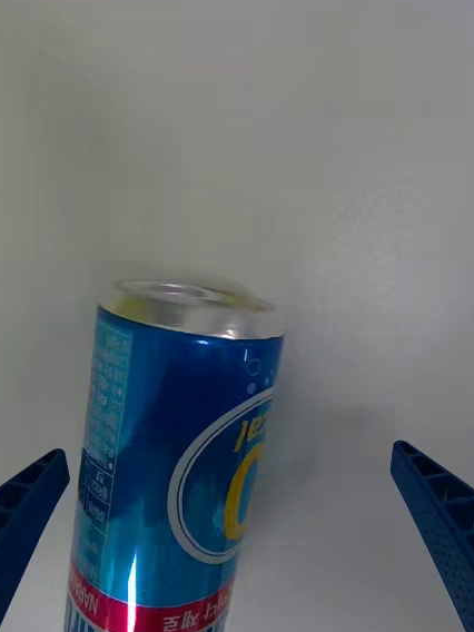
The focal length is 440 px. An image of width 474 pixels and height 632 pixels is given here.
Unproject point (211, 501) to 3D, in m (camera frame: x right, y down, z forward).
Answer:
(-0.006, 0.048, 0.111)

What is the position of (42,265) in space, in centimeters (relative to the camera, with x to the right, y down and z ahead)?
(-6.5, -1.7, 14.7)

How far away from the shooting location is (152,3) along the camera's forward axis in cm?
13.5

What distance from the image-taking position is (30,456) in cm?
15.8

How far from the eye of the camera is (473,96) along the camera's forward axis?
137mm

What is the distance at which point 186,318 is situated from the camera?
3.96 inches

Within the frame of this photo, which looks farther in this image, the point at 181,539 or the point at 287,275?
the point at 287,275

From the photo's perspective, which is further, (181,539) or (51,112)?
(51,112)

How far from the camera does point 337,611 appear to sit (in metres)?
0.16

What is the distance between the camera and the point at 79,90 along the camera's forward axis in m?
0.14

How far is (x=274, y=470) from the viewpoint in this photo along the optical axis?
0.511 feet

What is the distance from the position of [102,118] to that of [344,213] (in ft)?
0.27

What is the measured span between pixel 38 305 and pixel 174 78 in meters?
0.09

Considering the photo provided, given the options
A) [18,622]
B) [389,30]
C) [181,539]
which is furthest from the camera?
[18,622]

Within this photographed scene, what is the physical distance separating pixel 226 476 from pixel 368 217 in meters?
0.09

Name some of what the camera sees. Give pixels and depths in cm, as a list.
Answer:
- can [179, 486]: 10.7 cm

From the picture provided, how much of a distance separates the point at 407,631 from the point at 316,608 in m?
0.04

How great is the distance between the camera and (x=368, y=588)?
6.26 inches
